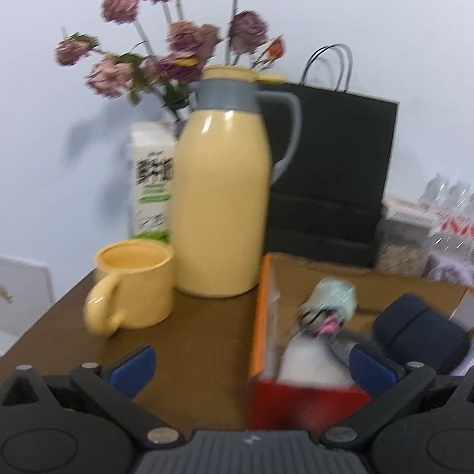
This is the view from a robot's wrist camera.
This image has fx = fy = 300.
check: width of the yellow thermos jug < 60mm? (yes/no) no
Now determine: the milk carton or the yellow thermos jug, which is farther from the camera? the milk carton
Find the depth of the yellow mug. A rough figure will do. 318mm
